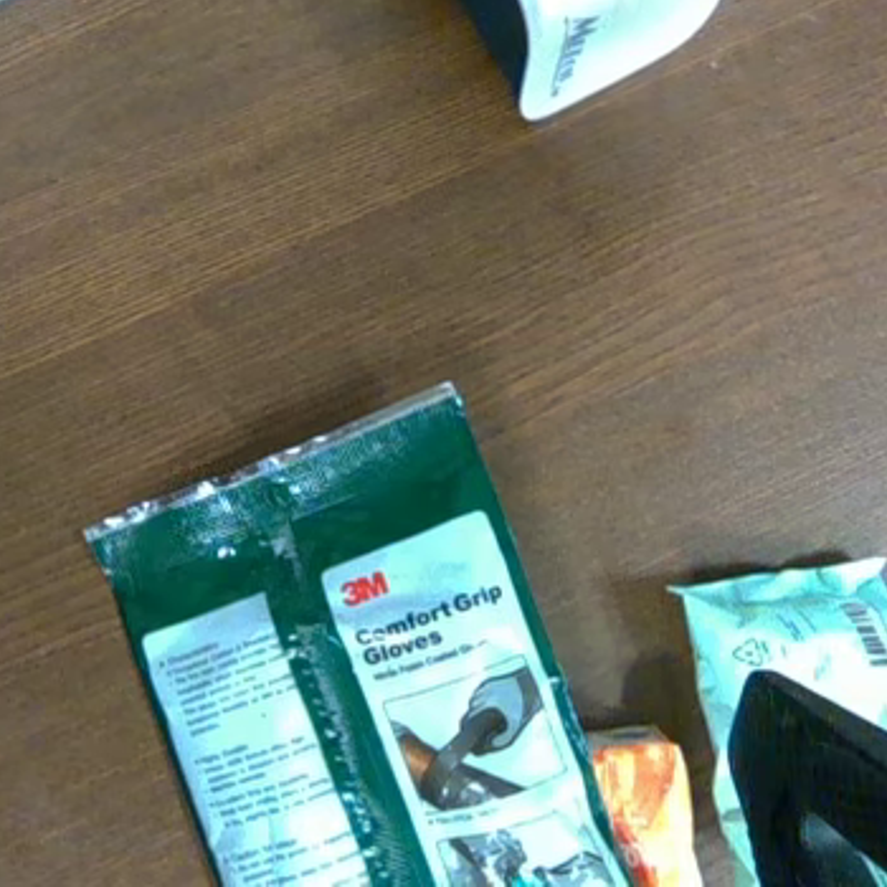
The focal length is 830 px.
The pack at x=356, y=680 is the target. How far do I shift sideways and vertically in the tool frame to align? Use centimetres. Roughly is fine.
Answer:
right 1, then down 12
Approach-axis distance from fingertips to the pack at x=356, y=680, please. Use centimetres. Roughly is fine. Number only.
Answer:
14
